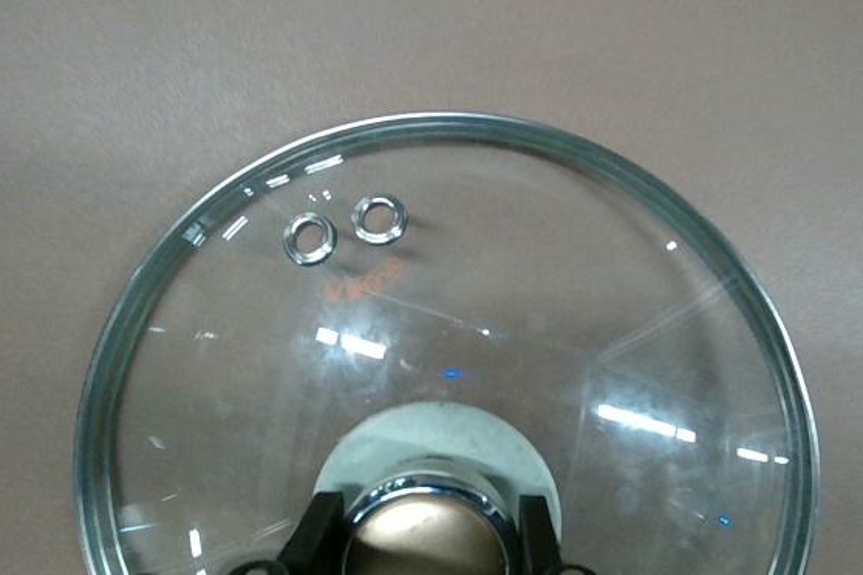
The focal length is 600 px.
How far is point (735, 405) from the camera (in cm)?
21.1
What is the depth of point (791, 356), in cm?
20.5
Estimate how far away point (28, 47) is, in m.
0.190
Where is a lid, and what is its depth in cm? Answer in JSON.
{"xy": [491, 265], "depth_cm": 20.7}
